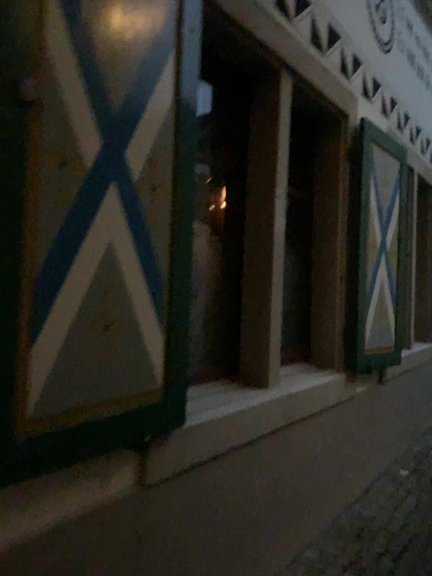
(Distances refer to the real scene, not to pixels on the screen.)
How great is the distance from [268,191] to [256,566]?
5.49 feet

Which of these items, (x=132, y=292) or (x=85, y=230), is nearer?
(x=85, y=230)

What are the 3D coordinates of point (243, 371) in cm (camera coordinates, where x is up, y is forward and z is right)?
(-39, 249, 13)

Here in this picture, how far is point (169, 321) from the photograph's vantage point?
1.71 metres

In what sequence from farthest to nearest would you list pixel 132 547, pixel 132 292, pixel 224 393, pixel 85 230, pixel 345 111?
pixel 345 111
pixel 224 393
pixel 132 547
pixel 132 292
pixel 85 230

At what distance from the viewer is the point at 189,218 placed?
5.80ft

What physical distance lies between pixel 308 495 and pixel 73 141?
217cm

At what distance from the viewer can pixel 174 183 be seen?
5.53 feet

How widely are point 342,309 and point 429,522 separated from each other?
1.30 meters

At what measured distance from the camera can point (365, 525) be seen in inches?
116

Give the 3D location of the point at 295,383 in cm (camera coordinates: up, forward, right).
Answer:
(-49, 268, 41)

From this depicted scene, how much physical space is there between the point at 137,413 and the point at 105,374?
0.60ft

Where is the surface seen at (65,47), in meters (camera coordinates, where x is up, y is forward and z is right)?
(0.60, 1.30, -0.37)

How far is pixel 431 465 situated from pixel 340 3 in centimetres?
322

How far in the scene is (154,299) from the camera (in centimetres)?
163

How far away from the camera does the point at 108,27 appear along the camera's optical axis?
55.8 inches

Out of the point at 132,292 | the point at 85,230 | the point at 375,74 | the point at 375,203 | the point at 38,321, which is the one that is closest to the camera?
the point at 38,321

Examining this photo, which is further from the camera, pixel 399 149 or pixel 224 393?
pixel 399 149

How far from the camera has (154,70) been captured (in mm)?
1591

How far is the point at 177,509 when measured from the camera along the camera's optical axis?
72.4 inches

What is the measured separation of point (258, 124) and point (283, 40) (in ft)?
1.31

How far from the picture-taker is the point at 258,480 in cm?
229

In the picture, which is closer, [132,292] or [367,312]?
[132,292]
